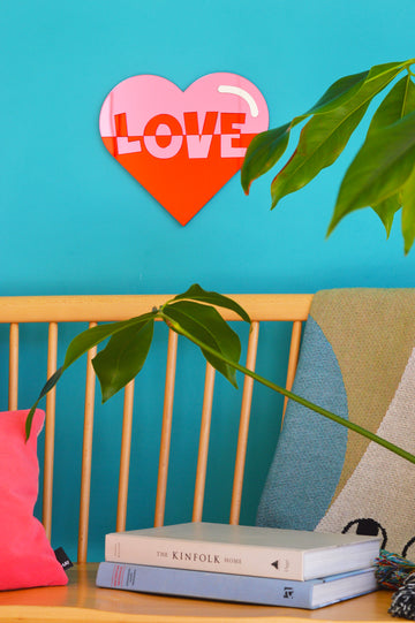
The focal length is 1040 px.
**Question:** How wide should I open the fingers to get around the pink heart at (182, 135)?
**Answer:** About 0.28 metres

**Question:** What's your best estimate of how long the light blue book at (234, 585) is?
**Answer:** About 0.33 metres

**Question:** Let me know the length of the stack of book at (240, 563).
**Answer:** About 0.33 metres

